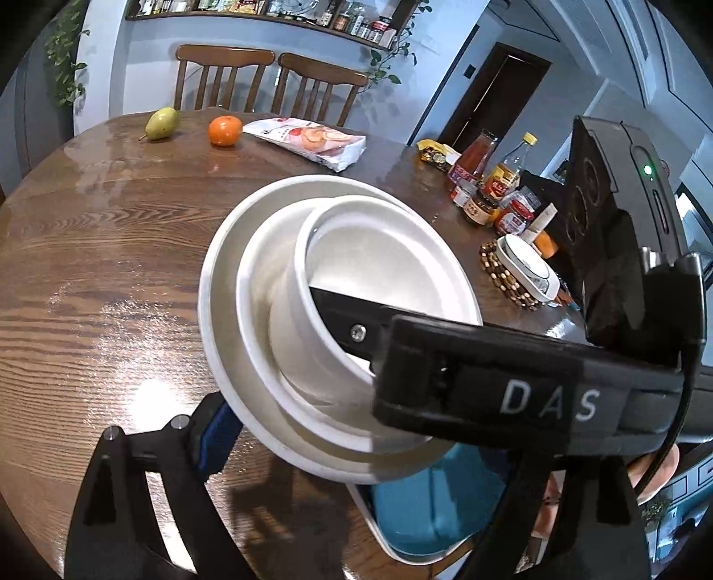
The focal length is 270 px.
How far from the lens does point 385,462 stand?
8.2 centimetres

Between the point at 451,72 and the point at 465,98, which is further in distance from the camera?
the point at 465,98

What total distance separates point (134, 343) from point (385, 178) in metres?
0.487

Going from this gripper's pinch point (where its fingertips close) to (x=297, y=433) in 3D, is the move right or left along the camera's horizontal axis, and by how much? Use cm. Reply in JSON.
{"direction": "left", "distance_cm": 1.9}

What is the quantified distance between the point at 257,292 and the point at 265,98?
1374 mm

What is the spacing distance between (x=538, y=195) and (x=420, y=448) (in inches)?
31.64

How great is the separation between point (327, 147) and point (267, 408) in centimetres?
41.6

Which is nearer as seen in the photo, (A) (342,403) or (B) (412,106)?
(A) (342,403)

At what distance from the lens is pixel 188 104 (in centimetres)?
83.9

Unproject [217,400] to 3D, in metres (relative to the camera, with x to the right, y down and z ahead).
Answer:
(-0.051, 0.040, 0.084)

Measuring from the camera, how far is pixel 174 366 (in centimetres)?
16.3

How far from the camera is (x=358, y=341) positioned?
8.1cm

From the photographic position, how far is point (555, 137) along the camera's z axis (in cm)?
177.2

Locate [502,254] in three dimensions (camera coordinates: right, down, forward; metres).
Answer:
(0.237, -0.061, 0.401)

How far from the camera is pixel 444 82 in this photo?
2418 millimetres

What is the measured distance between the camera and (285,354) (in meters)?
0.085

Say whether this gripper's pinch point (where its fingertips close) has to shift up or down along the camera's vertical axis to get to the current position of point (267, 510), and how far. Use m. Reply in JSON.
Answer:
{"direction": "down", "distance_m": 0.109}

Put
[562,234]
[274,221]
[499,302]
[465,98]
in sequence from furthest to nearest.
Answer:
[465,98]
[562,234]
[499,302]
[274,221]

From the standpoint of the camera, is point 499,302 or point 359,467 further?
point 499,302

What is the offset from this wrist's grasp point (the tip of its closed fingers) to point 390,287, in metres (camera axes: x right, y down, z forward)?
(0.017, -0.037, 0.009)

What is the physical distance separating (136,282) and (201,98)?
3.613ft

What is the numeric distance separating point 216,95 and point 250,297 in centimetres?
123.9

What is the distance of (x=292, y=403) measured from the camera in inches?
3.04

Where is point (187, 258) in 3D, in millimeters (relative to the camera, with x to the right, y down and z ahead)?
(-163, -31, 224)

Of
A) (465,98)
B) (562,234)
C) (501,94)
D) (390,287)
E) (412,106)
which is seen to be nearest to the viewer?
(390,287)

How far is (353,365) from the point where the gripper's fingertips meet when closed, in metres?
0.059

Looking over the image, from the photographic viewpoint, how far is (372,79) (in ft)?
3.539
